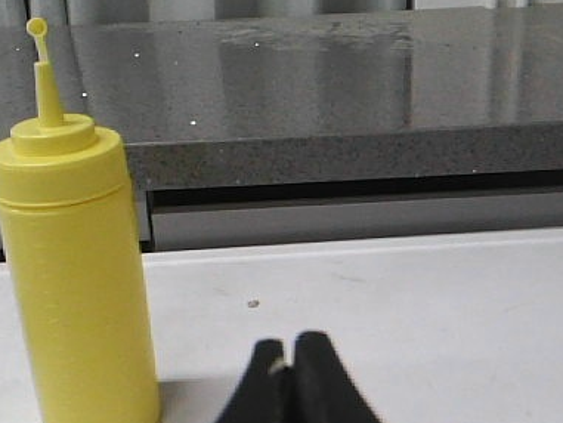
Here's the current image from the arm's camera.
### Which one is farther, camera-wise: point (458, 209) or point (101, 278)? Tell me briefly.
Between point (458, 209) and point (101, 278), the more distant from the lens is point (458, 209).

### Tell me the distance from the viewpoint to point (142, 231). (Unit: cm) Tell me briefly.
The range from the camera to point (142, 231) is 61.4 centimeters.

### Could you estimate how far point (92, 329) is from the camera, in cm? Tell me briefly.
The range from the camera to point (92, 329) is 35.9 centimeters.

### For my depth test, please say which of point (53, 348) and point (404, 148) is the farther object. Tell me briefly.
Between point (53, 348) and point (404, 148), the more distant from the lens is point (404, 148).

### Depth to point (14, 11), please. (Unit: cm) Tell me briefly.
Relative to the camera, point (14, 11) sits at a depth of 113.5 centimeters.

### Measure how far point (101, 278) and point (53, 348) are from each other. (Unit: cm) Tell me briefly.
Measured point to point, point (101, 278) and point (53, 348) are 4.4 centimeters apart.

